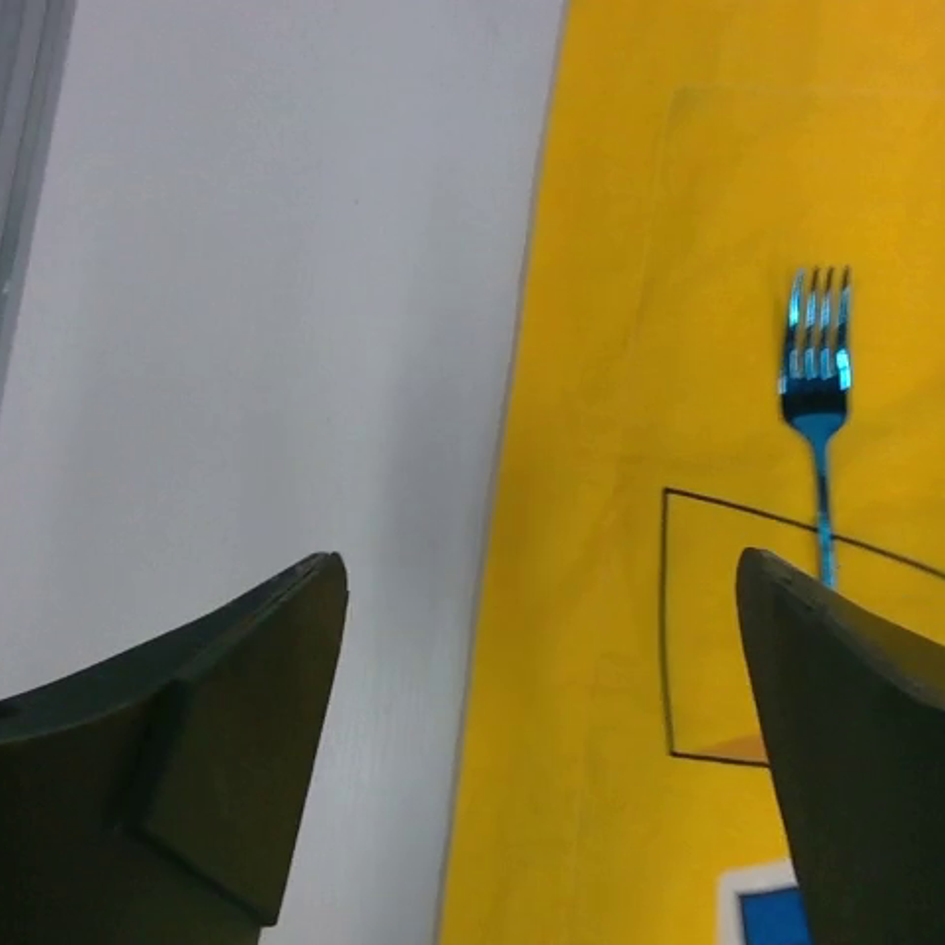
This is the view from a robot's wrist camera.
### How far in the gripper's pointing direction does the blue fork lie beyond the fingertips, in inches? Use a full sentence.
The remaining forward travel before the fingers are even with the blue fork is 4.7 inches.

### In the left-right direction, how far is the blue fork from the fingers, in inches? Use a full sentence.
Centering the tool tip on the blue fork calls for a sideways translation of 3.8 inches to the right.

